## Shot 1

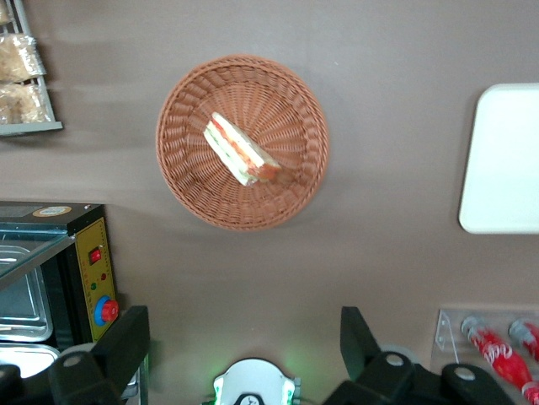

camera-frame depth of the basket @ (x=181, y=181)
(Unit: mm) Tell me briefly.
Looks like 594 millimetres.
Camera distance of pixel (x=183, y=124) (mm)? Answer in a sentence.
It's roughly 579 millimetres from the lens.
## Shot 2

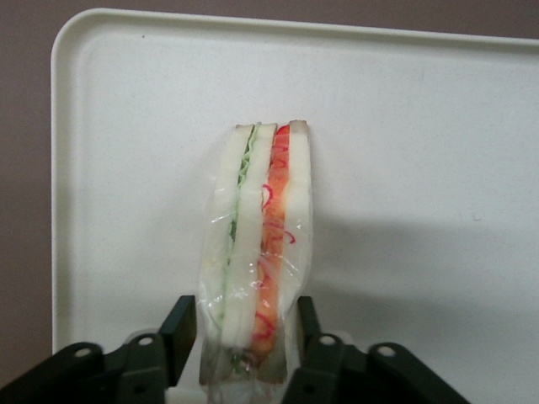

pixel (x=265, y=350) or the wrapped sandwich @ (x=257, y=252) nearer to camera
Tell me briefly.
Pixel (x=265, y=350).
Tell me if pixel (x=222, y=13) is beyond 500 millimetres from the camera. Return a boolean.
False
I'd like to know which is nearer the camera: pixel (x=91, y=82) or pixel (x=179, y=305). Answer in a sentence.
The closer one is pixel (x=179, y=305).
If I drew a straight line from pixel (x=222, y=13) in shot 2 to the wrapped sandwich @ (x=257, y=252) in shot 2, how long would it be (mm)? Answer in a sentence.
I'd say 156 millimetres.
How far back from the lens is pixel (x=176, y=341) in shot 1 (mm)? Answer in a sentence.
I'd estimate 740 millimetres.
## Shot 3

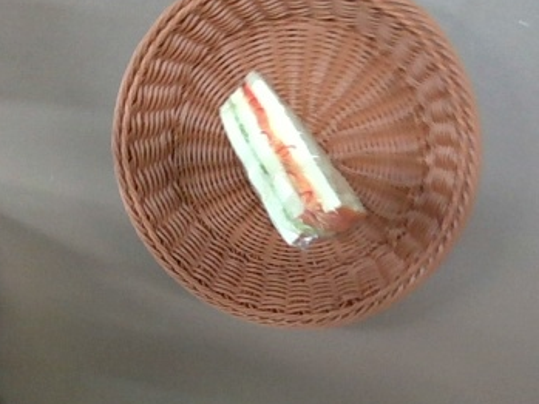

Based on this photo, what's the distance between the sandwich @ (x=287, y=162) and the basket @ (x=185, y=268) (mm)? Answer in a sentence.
It comes to 150 millimetres.
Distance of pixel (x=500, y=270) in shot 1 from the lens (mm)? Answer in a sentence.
The depth is 651 millimetres.
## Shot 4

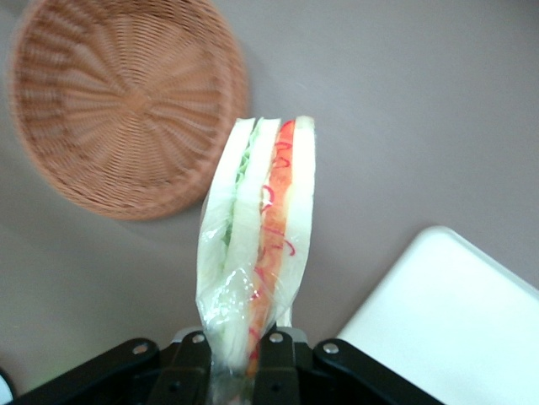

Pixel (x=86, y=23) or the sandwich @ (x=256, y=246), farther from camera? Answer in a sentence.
Pixel (x=86, y=23) is more distant.
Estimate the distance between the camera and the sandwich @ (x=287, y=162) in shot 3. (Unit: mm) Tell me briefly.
441 millimetres, roughly.
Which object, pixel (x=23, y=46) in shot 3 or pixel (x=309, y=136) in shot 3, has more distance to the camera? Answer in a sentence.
Pixel (x=23, y=46) in shot 3 lies farther out.
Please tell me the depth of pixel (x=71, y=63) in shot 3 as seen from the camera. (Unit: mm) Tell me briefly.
Around 546 millimetres.
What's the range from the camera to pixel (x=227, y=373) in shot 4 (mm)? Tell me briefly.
Approximately 118 millimetres.
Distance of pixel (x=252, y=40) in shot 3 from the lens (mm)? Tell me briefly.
Roughly 508 millimetres.
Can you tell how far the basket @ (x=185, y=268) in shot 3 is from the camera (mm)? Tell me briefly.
Close to 528 millimetres.
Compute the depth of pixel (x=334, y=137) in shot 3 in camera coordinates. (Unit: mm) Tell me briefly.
About 511 millimetres.
